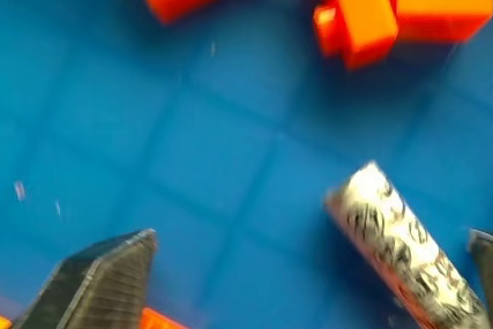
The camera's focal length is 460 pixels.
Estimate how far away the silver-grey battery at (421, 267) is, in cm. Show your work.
Real size ≈ 1.4 cm
Edge pixels: (391, 291), (442, 251)
Size in the image = √((442 - 391)² + (291 - 251)²) = 65 px
Depth = focal length × real size / size in the image = 460 × 1.4 / 65 = 9.9 cm
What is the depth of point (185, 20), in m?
0.109
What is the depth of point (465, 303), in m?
0.095
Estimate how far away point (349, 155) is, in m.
0.111
